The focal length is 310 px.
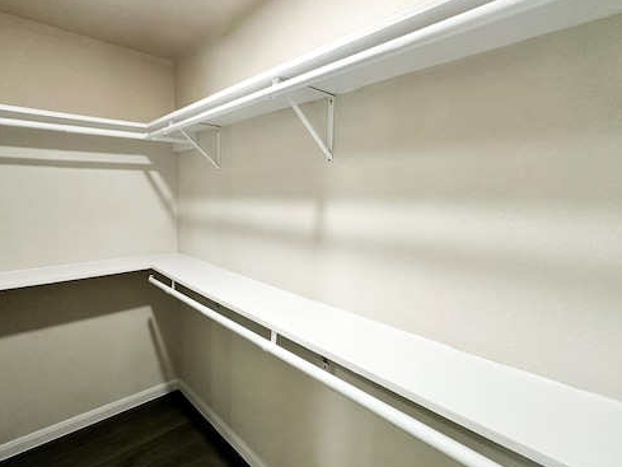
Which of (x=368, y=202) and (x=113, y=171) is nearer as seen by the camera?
(x=368, y=202)

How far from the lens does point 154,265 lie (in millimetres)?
1852

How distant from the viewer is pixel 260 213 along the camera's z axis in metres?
1.55

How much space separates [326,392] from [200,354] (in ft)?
3.86

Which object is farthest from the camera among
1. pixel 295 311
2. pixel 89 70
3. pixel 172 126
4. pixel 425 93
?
pixel 89 70

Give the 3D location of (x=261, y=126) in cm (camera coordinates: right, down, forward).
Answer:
(-26, -53, 151)

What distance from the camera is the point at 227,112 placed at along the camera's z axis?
1.25 m

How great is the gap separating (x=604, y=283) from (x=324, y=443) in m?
1.16

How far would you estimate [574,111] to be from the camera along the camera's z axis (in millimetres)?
761

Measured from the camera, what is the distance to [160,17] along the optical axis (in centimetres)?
159

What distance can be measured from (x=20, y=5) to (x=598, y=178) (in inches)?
96.3

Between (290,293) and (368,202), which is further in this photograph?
(290,293)

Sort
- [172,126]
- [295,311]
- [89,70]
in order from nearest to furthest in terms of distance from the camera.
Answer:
[295,311] < [172,126] < [89,70]

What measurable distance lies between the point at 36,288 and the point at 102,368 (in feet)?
2.30

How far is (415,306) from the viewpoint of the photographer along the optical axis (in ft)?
3.37

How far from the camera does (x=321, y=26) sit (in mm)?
1239

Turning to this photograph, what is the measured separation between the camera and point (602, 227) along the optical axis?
29.0 inches

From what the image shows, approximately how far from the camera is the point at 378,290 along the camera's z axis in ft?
3.65

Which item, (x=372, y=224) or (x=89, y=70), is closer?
(x=372, y=224)

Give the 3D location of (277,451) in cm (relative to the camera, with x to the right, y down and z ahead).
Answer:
(-18, 111, 158)

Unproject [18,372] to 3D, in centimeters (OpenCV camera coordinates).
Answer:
(-174, 82, 168)

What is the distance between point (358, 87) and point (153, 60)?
5.68 feet

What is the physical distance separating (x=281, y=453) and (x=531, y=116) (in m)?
1.73
